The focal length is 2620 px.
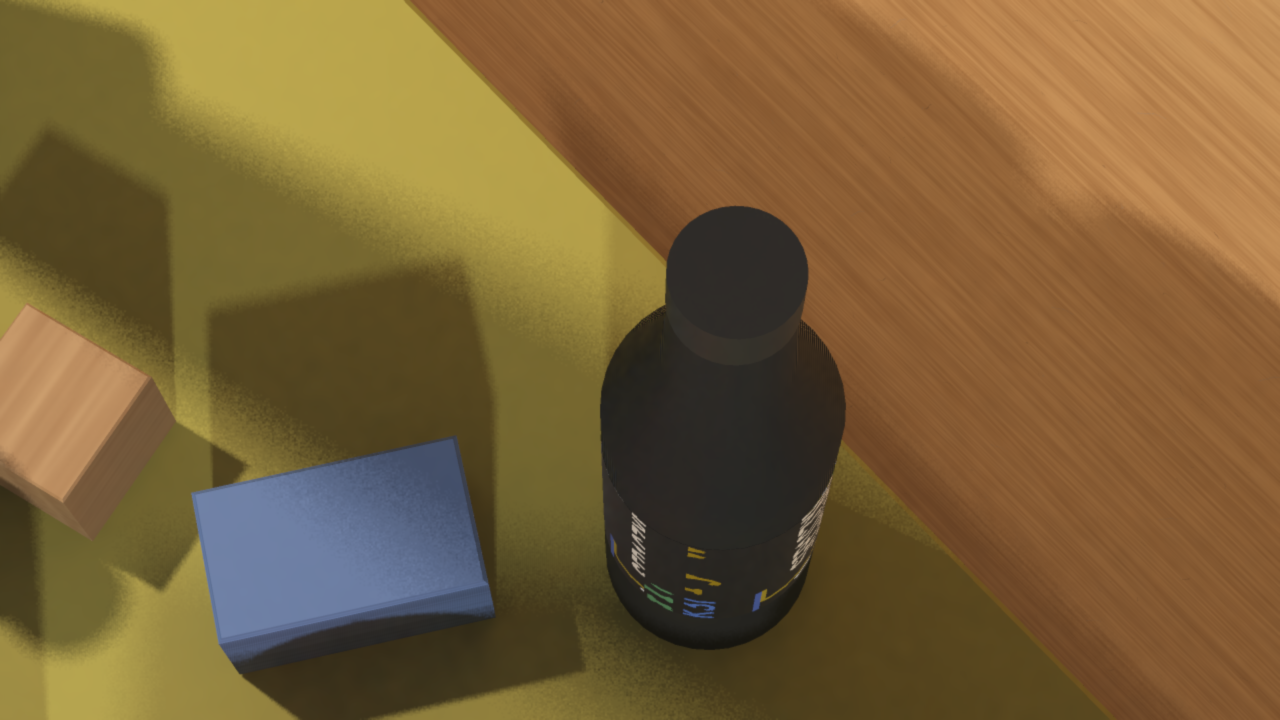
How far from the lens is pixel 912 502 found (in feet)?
4.290

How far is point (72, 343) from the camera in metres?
0.743

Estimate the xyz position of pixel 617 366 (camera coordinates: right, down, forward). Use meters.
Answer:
(-0.005, 0.002, 0.632)

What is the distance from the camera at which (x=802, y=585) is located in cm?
75.7

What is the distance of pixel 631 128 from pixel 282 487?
0.547 m

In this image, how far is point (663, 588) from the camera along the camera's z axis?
2.302 feet

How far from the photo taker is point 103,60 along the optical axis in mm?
819

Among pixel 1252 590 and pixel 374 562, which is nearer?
pixel 374 562

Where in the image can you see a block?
(73, 421)

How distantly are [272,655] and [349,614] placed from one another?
36 millimetres

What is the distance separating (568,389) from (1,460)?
0.547 ft

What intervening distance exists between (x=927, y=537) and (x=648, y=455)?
0.175m

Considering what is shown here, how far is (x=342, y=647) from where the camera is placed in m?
0.753

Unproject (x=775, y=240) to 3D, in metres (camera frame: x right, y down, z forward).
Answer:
(0.029, -0.025, 0.552)

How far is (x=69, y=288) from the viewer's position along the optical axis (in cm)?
79.4

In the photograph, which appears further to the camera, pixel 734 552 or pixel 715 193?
pixel 715 193

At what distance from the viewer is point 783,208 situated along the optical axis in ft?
3.776

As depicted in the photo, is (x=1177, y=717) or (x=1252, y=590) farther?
(x=1177, y=717)
